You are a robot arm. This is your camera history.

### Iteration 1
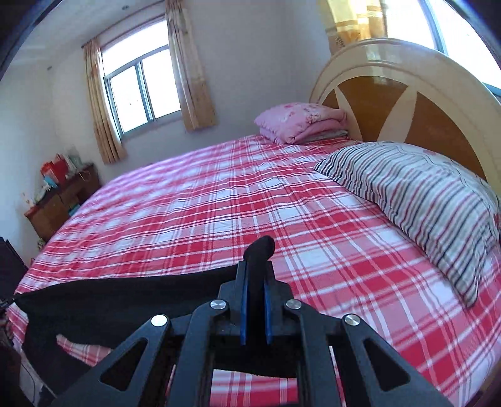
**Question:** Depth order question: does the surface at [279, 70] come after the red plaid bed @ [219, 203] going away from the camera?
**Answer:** Yes

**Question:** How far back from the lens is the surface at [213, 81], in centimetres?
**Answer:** ~173.5 centimeters

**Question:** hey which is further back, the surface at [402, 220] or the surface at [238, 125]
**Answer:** The surface at [238, 125]

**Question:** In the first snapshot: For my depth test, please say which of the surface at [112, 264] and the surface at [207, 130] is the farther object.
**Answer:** The surface at [207, 130]

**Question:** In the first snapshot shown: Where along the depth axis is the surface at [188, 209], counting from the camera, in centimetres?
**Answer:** ~58.4 centimeters


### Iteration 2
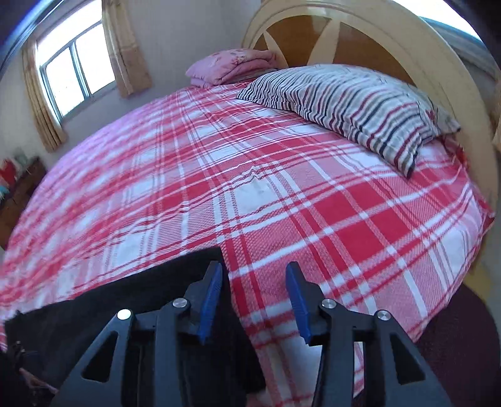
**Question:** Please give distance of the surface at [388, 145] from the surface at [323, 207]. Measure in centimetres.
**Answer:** ~15.5 centimeters


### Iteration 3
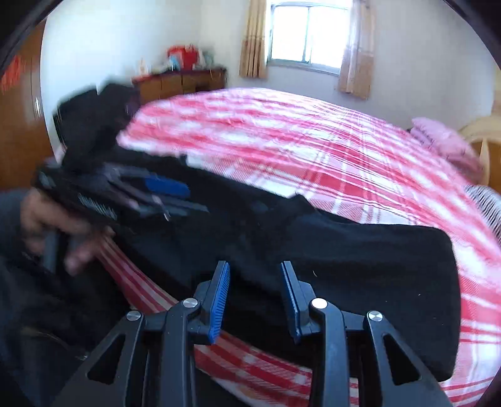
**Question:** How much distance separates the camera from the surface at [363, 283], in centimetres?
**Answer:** ~12.1 centimeters


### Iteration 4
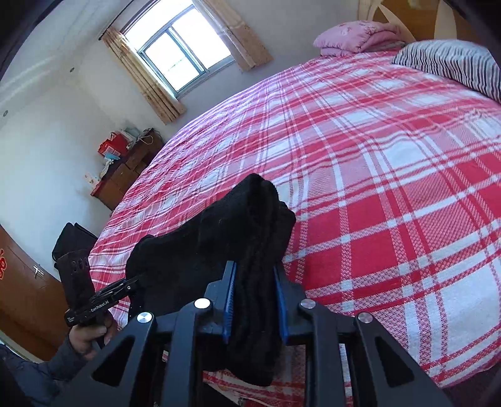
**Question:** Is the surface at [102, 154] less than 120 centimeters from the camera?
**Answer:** No

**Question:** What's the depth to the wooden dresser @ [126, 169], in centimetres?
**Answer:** ~188.7 centimeters

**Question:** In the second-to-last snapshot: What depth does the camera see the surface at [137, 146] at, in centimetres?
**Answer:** ~36.1 centimeters

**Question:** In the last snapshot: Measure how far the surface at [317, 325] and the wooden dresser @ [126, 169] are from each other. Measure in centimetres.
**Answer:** ~245.9 centimeters

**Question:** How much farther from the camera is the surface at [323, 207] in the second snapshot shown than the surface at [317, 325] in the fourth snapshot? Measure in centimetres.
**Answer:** 10.5 centimeters

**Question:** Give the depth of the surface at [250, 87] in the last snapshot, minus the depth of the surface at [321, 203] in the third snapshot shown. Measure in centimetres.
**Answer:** 93.2 centimeters

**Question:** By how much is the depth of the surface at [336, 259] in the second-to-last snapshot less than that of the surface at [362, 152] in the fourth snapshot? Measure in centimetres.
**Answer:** 5.2 centimeters

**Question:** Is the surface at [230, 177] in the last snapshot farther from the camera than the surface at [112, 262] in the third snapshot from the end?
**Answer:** Yes

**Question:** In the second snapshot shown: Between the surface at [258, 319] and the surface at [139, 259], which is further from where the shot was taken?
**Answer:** The surface at [139, 259]

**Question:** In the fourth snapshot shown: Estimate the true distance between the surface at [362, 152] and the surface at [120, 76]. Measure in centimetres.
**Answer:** ~318.1 centimeters

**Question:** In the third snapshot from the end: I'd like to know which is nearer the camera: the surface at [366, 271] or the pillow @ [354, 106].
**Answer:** The surface at [366, 271]

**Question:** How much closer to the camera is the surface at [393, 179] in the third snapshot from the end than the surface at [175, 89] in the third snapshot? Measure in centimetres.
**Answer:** 148.7 centimeters

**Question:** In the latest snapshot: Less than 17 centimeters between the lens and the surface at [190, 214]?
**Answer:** No

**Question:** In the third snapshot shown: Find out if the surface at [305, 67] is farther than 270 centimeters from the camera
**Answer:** No

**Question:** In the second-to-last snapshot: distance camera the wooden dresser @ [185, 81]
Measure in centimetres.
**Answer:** ~173.7 centimeters

